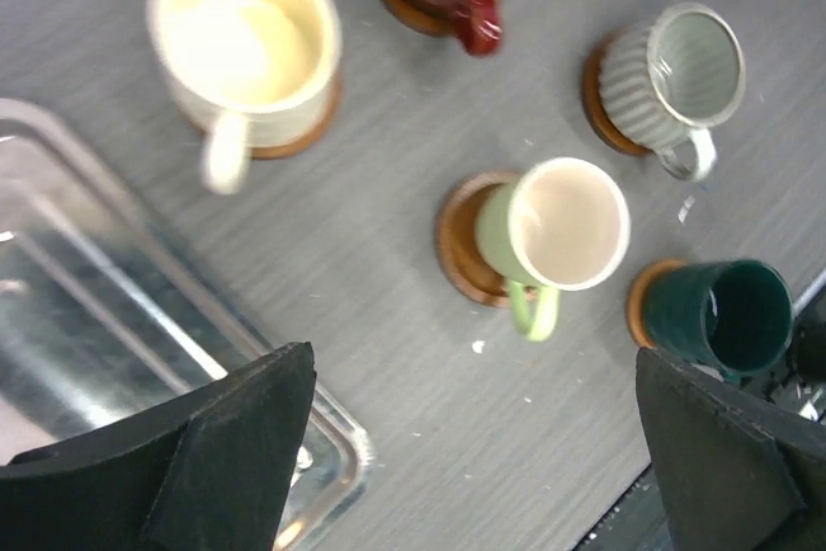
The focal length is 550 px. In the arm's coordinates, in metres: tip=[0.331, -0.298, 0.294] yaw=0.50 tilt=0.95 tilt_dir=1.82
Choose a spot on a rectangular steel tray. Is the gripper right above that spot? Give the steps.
Rectangular steel tray: at (91, 325)
Where the gripper would land: (355, 320)
Offset right in the picture ≈ -0.169 m
Offset up in the picture ≈ -0.002 m
Picture right, in the arm's axes = (cos(yaw), sin(yaw)) = (cos(0.50), sin(0.50)) = (0.878, 0.479)
Picture up, in the arm's axes = (-sin(yaw), cos(yaw)) = (-0.479, 0.878)
Move = offset right · picture right + offset up · picture up = -0.169 · (0.878, 0.479) + (-0.002) · (-0.479, 0.878) = (-0.147, -0.083) m
New position = tip + move = (0.331, -0.298) + (-0.147, -0.083) = (0.184, -0.381) m
Distance to move = √((-0.147)² + (-0.083)²) = 0.169 m
Lined up (within 0.02 m)? 0.169 ≥ 0.02, so no
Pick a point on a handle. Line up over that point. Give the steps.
Handle: at (226, 158)
Where the gripper would land: (355, 320)
Offset right in the picture ≈ -0.081 m
Offset up in the picture ≈ 0.093 m
Picture right, in the arm's axes = (cos(yaw), sin(yaw)) = (cos(0.50), sin(0.50)) = (0.878, 0.479)
Picture up, in the arm's axes = (-sin(yaw), cos(yaw)) = (-0.479, 0.878)
Move = offset right · picture right + offset up · picture up = -0.081 · (0.878, 0.479) + 0.093 · (-0.479, 0.878) = (-0.116, 0.043) m
New position = tip + move = (0.331, -0.298) + (-0.116, 0.043) = (0.215, -0.255) m
Distance to move = √((-0.116)² + 0.043²) = 0.124 m
Lined up already (within 0.02 m)? 0.124 ≥ 0.02, so no
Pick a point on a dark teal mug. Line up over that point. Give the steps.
Dark teal mug: at (737, 300)
Where the gripper would land: (355, 320)
Offset right in the picture ≈ 0.317 m
Offset up in the picture ≈ 0.015 m
Picture right, in the arm's axes = (cos(yaw), sin(yaw)) = (cos(0.50), sin(0.50)) = (0.878, 0.479)
Picture up, in the arm's axes = (-sin(yaw), cos(yaw)) = (-0.479, 0.878)
Move = offset right · picture right + offset up · picture up = 0.317 · (0.878, 0.479) + 0.015 · (-0.479, 0.878) = (0.271, 0.165) m
New position = tip + move = (0.331, -0.298) + (0.271, 0.165) = (0.602, -0.133) m
Distance to move = √(0.271² + 0.165²) = 0.317 m
Lined up already (within 0.02 m)? 0.317 ≥ 0.02, so no
